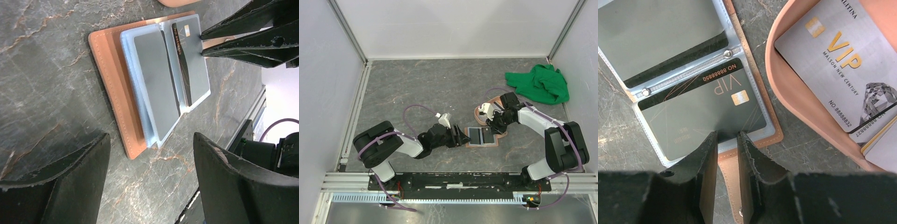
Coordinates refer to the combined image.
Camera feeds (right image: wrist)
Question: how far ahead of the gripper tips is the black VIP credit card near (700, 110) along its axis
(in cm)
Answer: 1.8

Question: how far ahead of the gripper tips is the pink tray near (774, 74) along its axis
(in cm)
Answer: 0.9

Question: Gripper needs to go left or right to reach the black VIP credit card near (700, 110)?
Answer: left

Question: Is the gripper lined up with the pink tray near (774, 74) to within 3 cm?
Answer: no

